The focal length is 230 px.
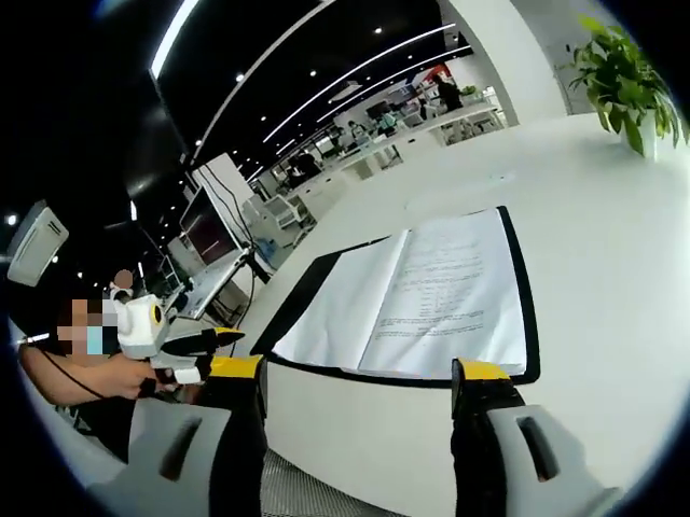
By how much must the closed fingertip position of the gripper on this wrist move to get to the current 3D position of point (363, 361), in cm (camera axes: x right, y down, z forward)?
(0.7, 5.5, 12.8)

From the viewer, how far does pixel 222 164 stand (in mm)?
3941

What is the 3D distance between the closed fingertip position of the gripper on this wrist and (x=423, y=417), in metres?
0.113

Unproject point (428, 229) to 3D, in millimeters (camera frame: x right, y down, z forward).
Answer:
(138, -62, 404)

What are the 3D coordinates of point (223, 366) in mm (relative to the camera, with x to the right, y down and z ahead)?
(-82, 65, 116)

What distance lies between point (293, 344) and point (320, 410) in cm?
15.1

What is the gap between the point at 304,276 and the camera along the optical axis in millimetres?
584

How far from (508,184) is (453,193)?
0.143 metres

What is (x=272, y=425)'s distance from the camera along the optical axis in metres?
0.241

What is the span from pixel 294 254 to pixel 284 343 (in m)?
0.450

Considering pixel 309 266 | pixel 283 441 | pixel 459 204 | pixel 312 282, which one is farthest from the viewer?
pixel 309 266

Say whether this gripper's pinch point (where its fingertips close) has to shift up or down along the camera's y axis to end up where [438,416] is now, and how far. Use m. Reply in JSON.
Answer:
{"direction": "down", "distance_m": 0.078}

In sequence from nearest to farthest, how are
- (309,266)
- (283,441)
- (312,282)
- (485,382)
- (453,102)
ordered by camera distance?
(485,382) → (283,441) → (312,282) → (309,266) → (453,102)

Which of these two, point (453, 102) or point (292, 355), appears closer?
point (292, 355)

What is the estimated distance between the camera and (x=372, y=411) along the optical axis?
0.203 m

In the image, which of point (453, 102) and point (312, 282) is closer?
point (312, 282)

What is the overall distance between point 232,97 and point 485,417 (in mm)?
3834

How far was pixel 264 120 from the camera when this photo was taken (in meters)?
3.998

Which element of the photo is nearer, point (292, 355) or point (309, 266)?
point (292, 355)

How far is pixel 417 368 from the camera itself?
0.207 meters

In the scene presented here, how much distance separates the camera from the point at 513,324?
0.176 m

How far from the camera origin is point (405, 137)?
214.2cm

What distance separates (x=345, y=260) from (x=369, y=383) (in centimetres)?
32.2

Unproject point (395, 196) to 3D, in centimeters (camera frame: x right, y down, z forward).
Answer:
(13.1, -21.4, 70.0)

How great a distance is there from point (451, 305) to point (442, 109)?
4676mm

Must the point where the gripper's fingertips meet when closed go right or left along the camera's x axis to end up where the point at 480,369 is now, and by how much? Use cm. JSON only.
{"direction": "right", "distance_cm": 7.3}

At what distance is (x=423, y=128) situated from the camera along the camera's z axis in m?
2.134
